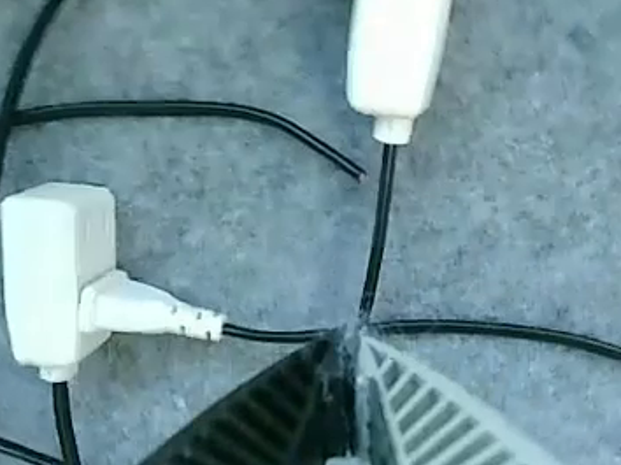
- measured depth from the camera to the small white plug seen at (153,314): 227 millimetres.
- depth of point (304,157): 227 millimetres.
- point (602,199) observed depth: 213 millimetres.
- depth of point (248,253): 238 millimetres.
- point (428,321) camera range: 229 millimetres.
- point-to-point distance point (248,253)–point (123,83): 59 millimetres.
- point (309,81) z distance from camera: 222 millimetres.
